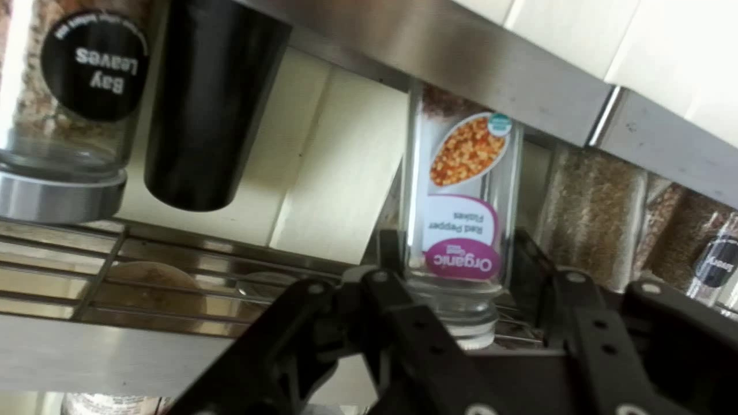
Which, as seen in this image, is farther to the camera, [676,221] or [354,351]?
[676,221]

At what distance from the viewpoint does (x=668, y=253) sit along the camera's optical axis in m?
0.259

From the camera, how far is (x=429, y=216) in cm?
15.2

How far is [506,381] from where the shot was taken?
0.087m

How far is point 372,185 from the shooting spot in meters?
0.232

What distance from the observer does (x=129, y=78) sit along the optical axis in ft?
0.416

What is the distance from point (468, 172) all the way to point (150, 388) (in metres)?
0.128

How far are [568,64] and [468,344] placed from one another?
0.105 meters

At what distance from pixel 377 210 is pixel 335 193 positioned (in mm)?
27

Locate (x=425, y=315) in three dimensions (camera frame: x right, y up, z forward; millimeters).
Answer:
(12, -25, 99)

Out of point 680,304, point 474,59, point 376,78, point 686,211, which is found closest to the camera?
point 680,304

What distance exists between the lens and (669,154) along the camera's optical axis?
0.581 ft

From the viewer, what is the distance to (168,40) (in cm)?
13.9

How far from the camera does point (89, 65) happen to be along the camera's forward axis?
0.117 m

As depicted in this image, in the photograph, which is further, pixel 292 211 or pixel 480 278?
pixel 292 211

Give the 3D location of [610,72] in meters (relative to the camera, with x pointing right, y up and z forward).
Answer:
(0.144, 0.083, 0.256)

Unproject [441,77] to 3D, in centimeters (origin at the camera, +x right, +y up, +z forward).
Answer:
(2.2, 4.1, 13.3)

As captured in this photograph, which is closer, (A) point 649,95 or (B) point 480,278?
(B) point 480,278

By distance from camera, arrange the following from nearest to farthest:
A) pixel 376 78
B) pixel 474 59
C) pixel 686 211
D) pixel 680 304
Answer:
1. pixel 680 304
2. pixel 474 59
3. pixel 376 78
4. pixel 686 211

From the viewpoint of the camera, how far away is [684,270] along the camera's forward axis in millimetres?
252

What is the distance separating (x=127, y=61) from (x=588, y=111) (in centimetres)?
15.5

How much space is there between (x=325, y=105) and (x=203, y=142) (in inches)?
2.82

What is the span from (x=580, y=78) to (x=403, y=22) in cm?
7.0
